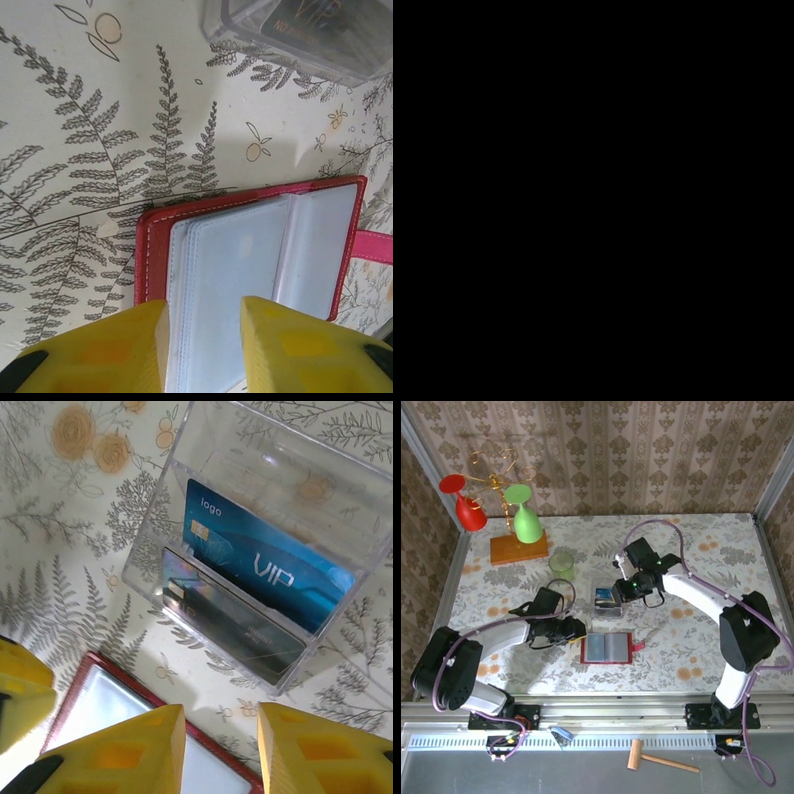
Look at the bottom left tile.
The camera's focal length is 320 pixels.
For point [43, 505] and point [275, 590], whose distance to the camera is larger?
Point [43, 505]

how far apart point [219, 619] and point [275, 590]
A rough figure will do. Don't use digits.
Three centimetres

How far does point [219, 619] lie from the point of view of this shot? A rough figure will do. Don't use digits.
Seventeen centimetres

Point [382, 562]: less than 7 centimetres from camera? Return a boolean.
False

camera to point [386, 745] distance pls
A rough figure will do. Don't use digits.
Six centimetres

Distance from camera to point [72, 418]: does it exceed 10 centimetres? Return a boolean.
True

